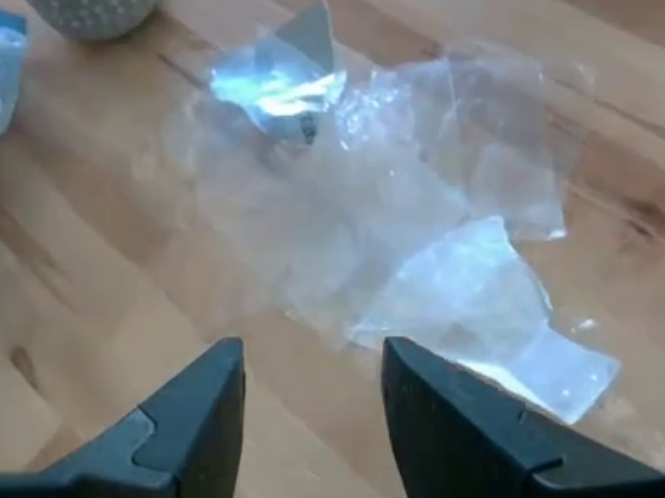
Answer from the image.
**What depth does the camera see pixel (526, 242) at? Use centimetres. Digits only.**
27.8

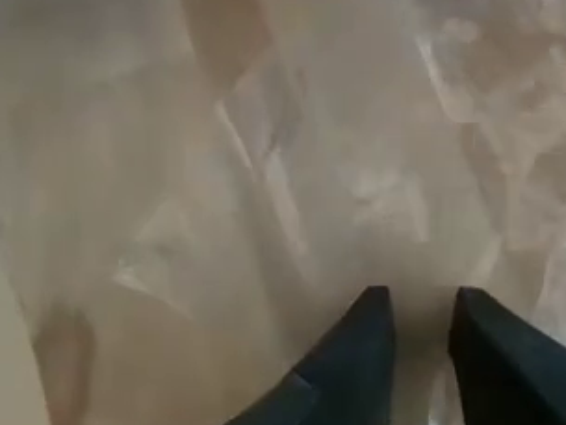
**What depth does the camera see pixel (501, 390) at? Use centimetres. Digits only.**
7.5

